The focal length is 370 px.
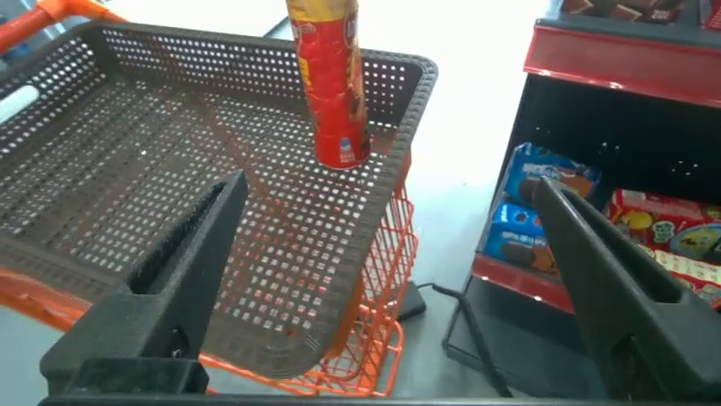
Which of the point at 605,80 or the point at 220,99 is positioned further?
the point at 220,99

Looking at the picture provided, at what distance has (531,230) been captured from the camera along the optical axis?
0.587m

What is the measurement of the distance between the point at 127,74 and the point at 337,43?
1.389 ft

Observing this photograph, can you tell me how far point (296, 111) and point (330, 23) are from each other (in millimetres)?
213

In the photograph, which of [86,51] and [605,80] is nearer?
[605,80]

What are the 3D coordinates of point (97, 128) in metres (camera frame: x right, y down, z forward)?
(-0.356, -0.106, 0.495)

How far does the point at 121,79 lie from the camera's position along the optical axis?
55.5 centimetres

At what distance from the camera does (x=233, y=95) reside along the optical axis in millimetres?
515

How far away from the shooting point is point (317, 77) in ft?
1.067

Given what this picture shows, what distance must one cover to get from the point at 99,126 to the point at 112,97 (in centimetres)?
6.2

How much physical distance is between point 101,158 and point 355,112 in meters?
0.338

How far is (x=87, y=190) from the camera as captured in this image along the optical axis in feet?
1.419

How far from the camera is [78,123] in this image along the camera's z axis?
50.3 cm

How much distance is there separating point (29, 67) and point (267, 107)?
310 mm

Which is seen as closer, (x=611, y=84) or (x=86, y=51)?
(x=611, y=84)

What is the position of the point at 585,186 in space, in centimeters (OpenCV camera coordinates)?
(36.2, -3.2, 59.4)

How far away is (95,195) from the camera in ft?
1.402

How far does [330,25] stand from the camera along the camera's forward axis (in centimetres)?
28.8

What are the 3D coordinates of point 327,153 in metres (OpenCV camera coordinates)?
(-0.036, -0.057, 0.399)

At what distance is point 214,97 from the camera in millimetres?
521

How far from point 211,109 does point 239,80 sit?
56 mm
